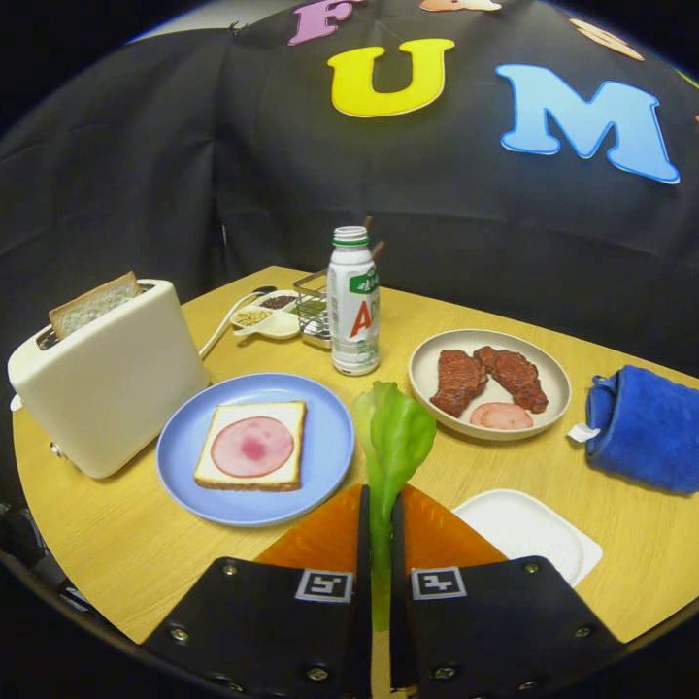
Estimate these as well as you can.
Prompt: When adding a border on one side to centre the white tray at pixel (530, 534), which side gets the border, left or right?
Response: Right.

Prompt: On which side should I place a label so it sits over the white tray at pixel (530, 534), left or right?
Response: Right.

